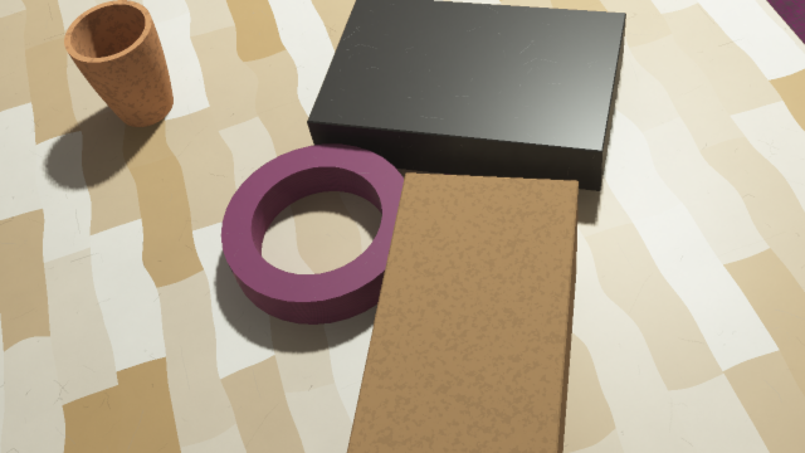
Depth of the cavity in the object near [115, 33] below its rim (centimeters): 6.5 centimetres
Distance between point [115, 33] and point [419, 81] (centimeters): 20.8 centimetres
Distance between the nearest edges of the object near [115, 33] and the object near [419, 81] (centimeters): 10.8 centimetres
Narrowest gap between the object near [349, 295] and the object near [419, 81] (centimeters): 0.4 centimetres
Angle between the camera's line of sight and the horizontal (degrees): 53°
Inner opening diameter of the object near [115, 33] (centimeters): 4.8 centimetres
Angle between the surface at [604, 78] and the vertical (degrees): 90°
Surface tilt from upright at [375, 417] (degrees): 90°
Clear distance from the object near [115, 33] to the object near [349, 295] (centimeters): 10.0 centimetres
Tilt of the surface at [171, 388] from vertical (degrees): 90°
